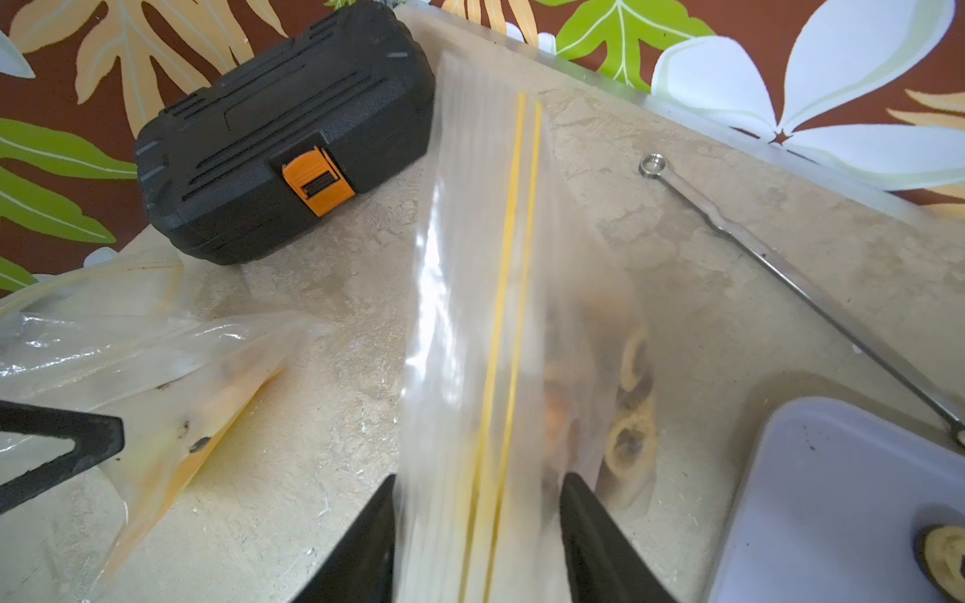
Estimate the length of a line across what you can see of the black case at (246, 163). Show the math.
Actual span: about 23.4 cm
Edges: (149, 219), (426, 60)
Span in the image = sqrt((426 - 149)^2 + (219 - 60)^2) = 319 px
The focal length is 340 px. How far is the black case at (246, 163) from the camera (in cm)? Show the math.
Distance = focal length * actual span / span in the image = 340 * 23.4 / 319 = 24.9 cm
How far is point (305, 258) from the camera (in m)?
0.29
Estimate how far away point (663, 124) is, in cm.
28.6
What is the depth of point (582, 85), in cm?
31.7
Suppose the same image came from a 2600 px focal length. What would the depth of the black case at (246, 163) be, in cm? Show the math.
Distance = focal length * actual span / span in the image = 2600 * 23.4 / 319 = 190.7 cm
